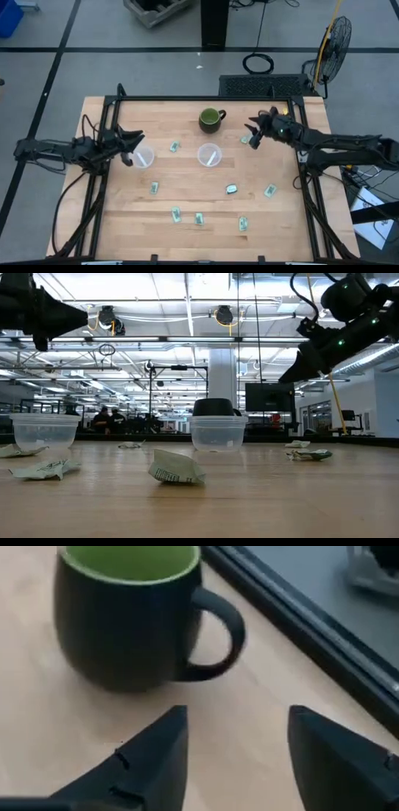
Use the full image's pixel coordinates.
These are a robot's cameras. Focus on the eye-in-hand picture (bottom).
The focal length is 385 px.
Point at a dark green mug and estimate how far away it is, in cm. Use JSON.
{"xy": [130, 600], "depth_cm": 21.6}
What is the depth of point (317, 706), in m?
0.312
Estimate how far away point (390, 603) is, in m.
2.029
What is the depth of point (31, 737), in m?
0.258
